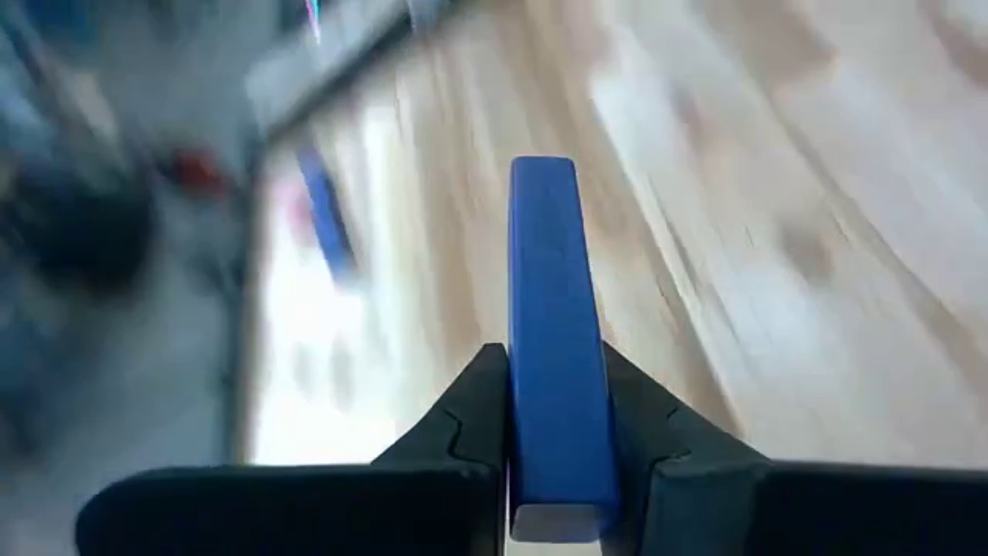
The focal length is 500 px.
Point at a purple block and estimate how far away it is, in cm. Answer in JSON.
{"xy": [551, 355], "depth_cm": 8.3}
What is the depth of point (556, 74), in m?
0.406
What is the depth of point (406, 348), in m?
0.389
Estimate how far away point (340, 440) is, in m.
0.393
